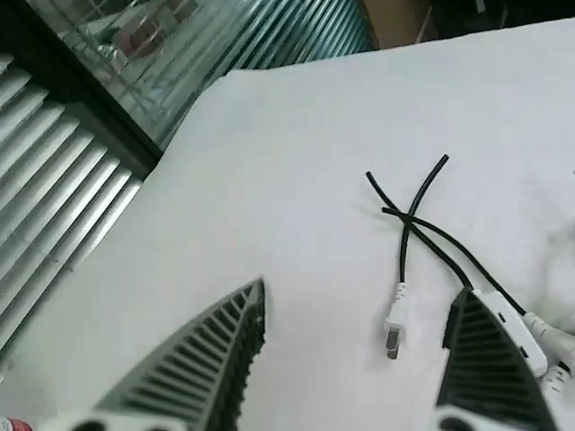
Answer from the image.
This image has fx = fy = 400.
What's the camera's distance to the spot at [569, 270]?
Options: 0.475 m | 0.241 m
0.241 m
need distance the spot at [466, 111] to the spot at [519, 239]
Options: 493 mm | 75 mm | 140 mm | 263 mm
140 mm
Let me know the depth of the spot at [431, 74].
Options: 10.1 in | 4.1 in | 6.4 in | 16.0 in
16.0 in
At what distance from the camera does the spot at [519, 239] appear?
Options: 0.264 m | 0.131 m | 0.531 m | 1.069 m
0.264 m
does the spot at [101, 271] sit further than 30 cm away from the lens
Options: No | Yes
Yes
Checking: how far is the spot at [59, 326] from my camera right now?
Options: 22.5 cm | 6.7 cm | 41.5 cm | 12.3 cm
41.5 cm
